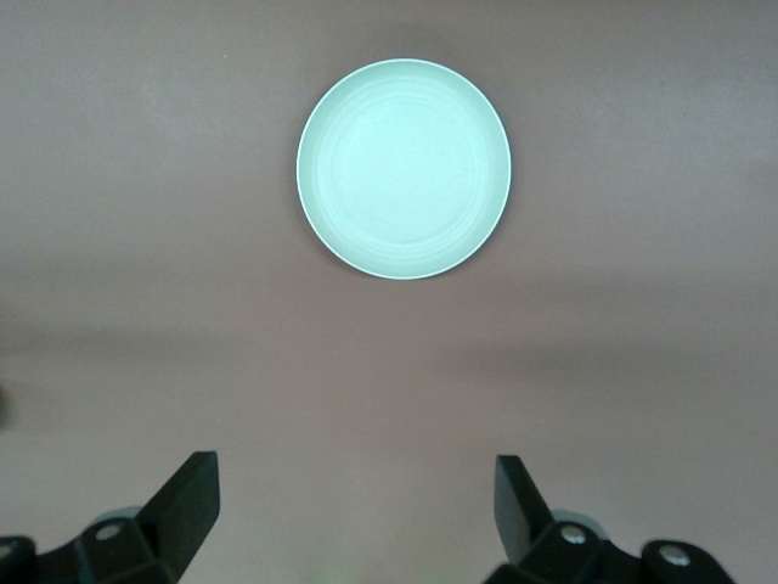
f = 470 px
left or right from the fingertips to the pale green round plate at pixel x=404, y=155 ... right
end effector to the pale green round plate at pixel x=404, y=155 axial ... 36.5 cm
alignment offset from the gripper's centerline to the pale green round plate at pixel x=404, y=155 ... right 2.7 cm, up 16.8 cm
